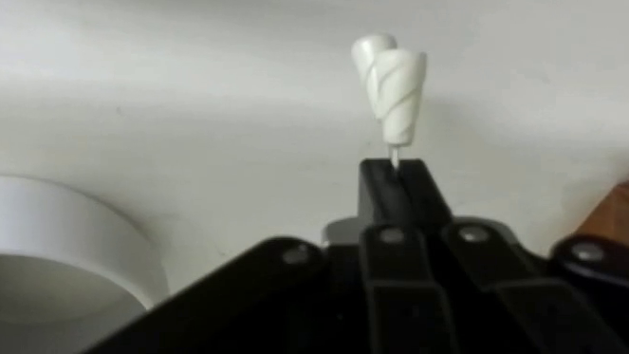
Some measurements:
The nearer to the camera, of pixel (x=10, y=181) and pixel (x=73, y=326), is pixel (x=10, y=181).
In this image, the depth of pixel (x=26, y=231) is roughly 18 centimetres.
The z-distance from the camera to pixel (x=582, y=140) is 21 centimetres.
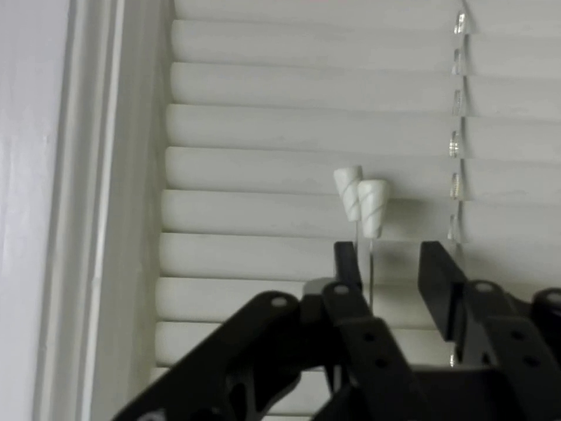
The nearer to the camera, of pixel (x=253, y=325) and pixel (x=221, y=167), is pixel (x=253, y=325).
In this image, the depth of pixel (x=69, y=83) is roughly 17 centimetres.
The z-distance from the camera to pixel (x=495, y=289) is 12 centimetres.
